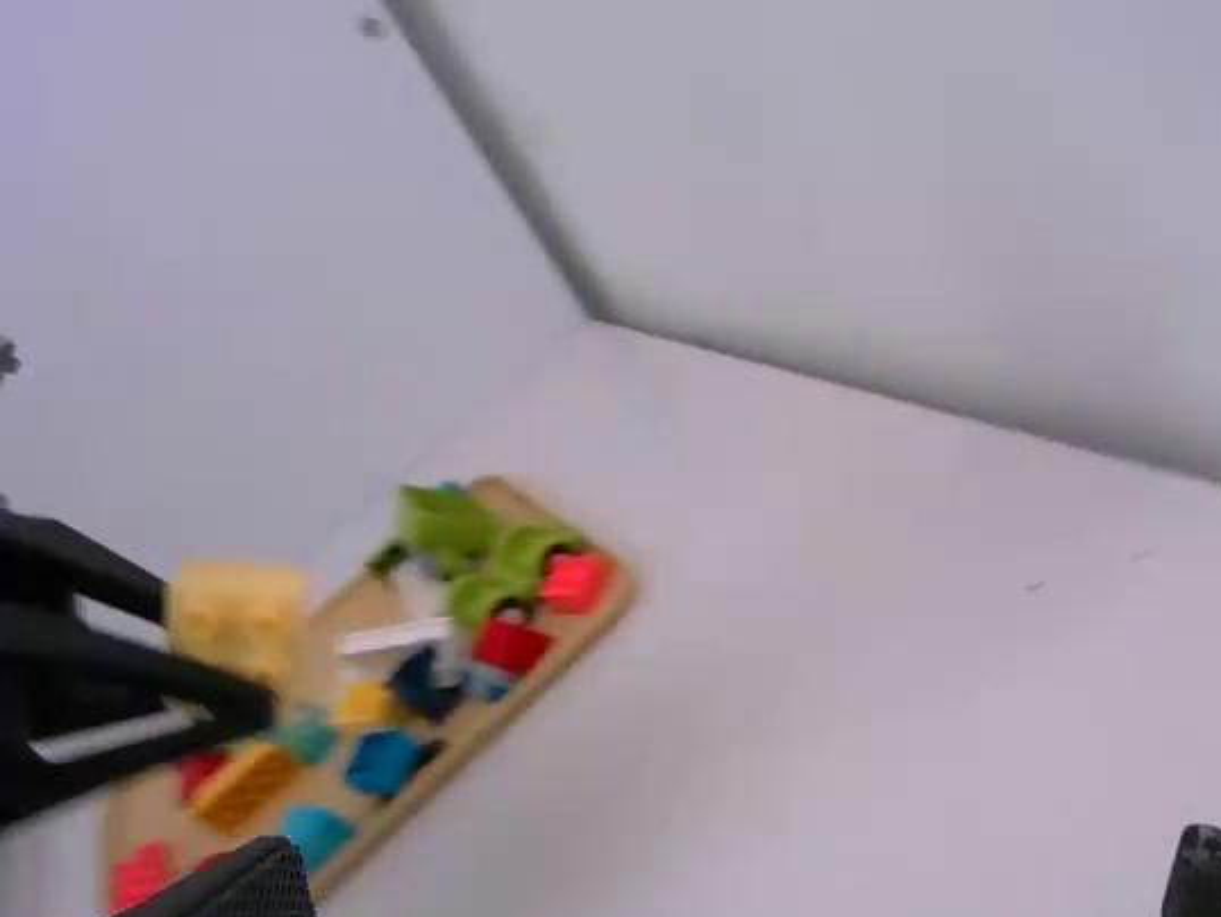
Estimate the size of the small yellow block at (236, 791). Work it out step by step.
True size ≈ 6.7 cm
Edges: (202, 820), (287, 749)
Size in pixels = √((287 − 202)² + (820 − 749)²) = 111 px
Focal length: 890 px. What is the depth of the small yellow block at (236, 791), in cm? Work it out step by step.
Distance = focal length × true size ÷ size in pixels = 890 × 6.7 ÷ 111 = 53.7 cm
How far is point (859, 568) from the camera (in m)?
0.48
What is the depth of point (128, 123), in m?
0.64
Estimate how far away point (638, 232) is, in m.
0.72
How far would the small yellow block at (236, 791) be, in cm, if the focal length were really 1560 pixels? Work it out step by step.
Distance = focal length × true size ÷ size in pixels = 1560 × 6.7 ÷ 111 = 94.2 cm
